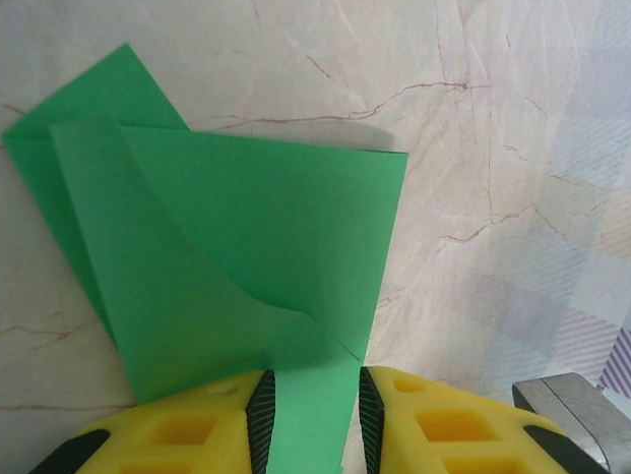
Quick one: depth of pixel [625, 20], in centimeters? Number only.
17.1
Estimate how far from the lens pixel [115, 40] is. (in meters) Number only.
0.052
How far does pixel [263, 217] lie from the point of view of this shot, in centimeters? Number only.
7.5
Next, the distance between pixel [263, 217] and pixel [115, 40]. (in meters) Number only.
0.036
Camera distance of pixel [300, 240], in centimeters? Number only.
8.3
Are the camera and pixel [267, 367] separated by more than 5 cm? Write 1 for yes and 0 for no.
1
